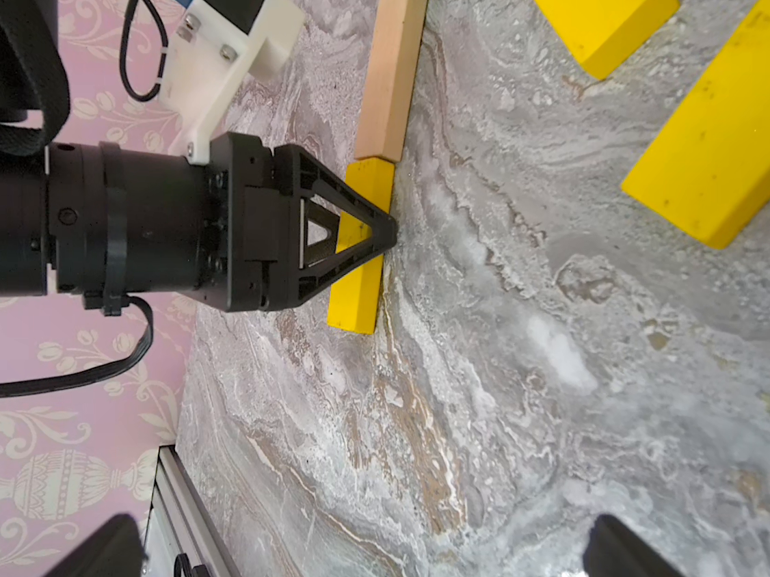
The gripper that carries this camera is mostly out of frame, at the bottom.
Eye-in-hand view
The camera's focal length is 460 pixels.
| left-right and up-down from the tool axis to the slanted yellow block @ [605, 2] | 82 millimeters to the right and 97 millimeters up |
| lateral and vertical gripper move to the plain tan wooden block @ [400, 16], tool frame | 21 millimeters to the right and 96 millimeters up |
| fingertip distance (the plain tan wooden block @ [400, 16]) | 241 millimeters |
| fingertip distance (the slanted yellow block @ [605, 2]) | 172 millimeters |
